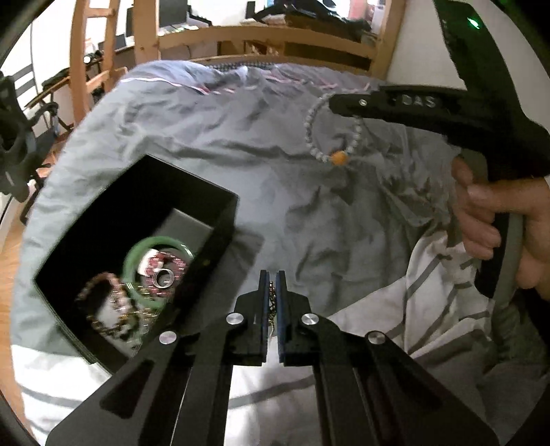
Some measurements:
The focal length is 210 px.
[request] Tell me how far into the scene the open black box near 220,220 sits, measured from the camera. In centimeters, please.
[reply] 16.2 cm
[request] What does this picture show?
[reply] A hand holds a black gripper tool with a beaded bracelet hanging at its tip, over a rumpled grey cover where an open black box holds more bracelets, with another black gripper in the foreground.
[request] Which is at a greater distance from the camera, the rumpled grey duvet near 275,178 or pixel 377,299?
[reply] The rumpled grey duvet near 275,178
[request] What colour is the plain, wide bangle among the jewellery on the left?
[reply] Green
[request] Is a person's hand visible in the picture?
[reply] Yes, on the right.
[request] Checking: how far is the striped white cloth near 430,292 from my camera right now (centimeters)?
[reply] 18.4 cm
